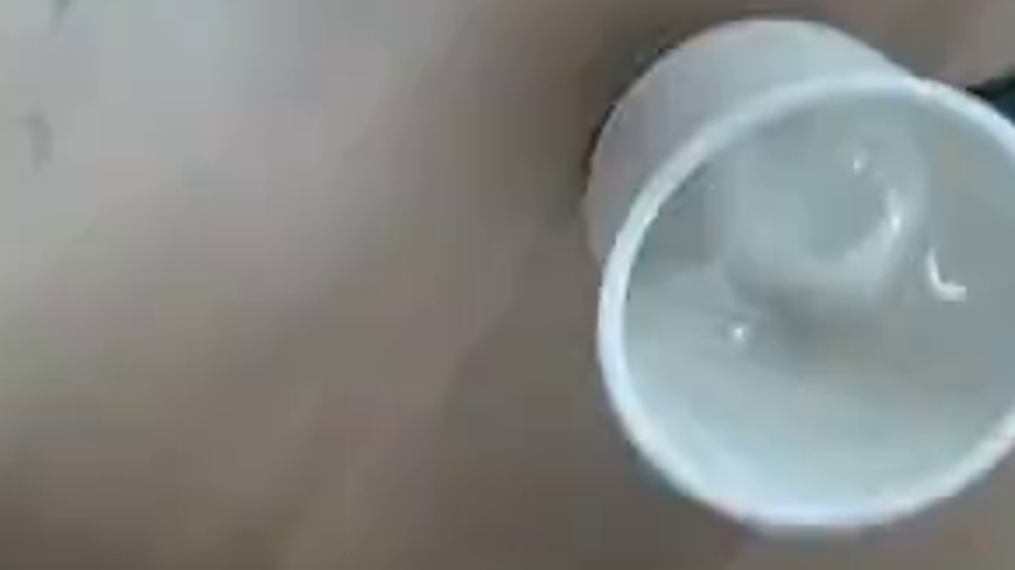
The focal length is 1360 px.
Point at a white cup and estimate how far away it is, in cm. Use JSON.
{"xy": [838, 236], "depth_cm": 34.8}
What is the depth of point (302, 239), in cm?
34.3
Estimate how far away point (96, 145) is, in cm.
33.1
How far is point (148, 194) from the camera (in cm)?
33.6
